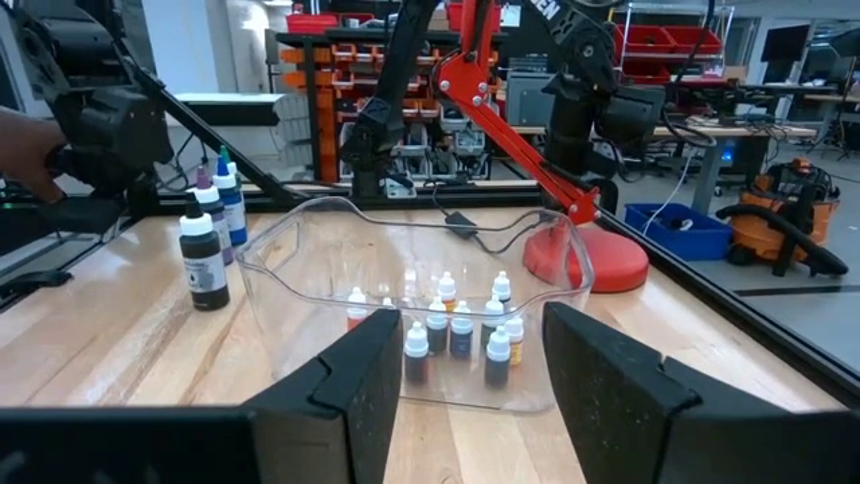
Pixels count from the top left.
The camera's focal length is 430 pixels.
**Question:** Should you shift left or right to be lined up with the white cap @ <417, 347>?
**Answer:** Left.

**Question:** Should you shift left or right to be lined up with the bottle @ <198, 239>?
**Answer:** Left.

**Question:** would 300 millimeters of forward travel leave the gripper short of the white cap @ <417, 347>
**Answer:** No.

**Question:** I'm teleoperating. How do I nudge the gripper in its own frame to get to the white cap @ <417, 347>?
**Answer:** 2.1 centimeters left / 11.8 centimeters down / 16.1 centimeters forward.

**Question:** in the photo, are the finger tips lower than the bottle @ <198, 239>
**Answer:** Yes.

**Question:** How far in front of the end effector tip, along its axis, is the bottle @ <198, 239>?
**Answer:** 29.6 centimeters.

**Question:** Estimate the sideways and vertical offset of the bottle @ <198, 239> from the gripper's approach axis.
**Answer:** 23.8 centimeters left / 8.7 centimeters down.

